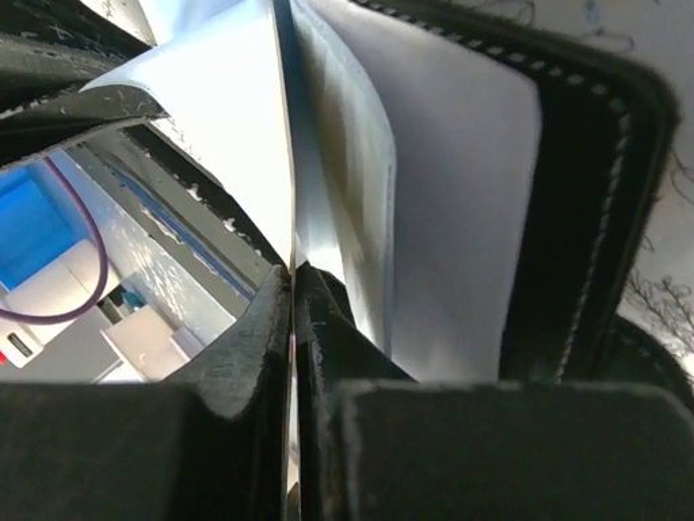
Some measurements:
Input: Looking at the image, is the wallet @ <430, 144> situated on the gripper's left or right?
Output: right
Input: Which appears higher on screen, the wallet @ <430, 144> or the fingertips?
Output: the wallet @ <430, 144>
